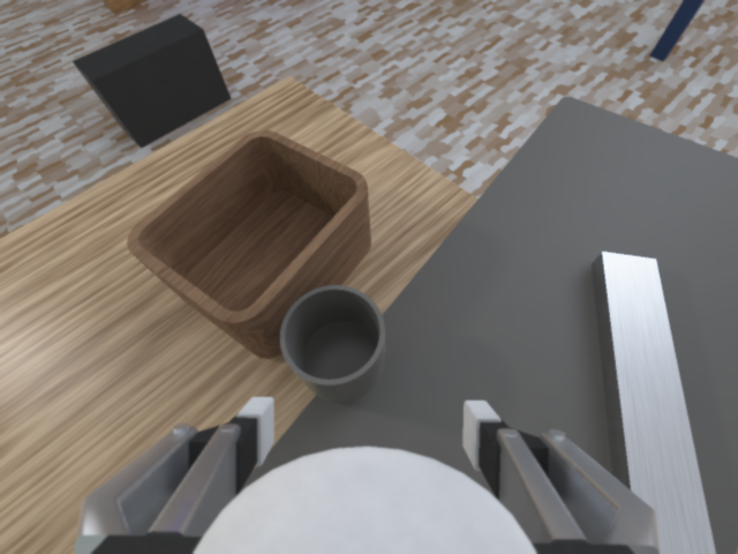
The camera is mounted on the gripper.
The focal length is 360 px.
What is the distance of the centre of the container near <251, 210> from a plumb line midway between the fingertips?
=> Approx. 14 cm.
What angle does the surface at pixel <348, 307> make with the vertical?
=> Approx. 1°.
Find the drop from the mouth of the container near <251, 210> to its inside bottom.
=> Approx. 5 cm.
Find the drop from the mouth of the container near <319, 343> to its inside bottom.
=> Approx. 4 cm.
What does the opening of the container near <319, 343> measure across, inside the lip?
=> Approx. 5 cm.
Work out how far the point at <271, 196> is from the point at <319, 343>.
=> Approx. 13 cm.
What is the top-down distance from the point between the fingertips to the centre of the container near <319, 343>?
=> Approx. 5 cm.
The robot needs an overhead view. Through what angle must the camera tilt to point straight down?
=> Approx. 30°.
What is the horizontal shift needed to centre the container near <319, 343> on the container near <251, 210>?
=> Approx. 9 cm.
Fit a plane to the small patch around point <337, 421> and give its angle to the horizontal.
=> Approx. 0°.
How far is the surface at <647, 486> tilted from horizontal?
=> Approx. 0°.
